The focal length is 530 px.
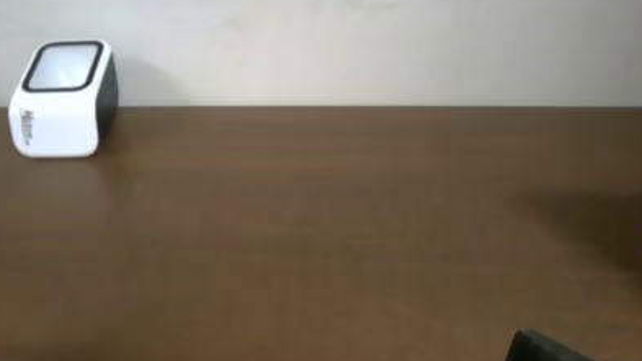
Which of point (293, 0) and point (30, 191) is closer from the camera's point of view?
point (30, 191)

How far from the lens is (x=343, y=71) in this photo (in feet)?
2.055

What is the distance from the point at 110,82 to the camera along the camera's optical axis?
56.2 centimetres

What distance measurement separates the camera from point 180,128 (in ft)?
1.919

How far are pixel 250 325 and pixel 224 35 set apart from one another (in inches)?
14.68

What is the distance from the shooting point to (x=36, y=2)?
0.565 m

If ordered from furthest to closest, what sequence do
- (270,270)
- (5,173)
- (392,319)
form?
(5,173)
(270,270)
(392,319)

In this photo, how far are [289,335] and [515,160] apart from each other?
31.3 centimetres

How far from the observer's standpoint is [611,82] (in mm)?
647

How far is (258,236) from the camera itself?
419 millimetres

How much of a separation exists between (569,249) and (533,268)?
0.042 meters

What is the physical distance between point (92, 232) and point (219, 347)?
165mm

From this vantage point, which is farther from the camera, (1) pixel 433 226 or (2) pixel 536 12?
(2) pixel 536 12

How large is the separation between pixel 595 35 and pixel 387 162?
0.283 meters

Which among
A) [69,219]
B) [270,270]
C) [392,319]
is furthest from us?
[69,219]

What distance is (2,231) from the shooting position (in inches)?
16.01

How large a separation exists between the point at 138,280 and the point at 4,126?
13.83 inches

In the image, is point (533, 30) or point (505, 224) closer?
point (505, 224)

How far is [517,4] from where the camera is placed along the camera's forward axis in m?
0.597

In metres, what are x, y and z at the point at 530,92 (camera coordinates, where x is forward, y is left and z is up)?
(0.649, -0.236, 0.102)

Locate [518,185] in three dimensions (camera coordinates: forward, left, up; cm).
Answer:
(50.1, -17.2, -0.4)

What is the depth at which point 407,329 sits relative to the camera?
0.345 metres

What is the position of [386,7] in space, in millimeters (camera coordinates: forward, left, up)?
(591, -69, 190)
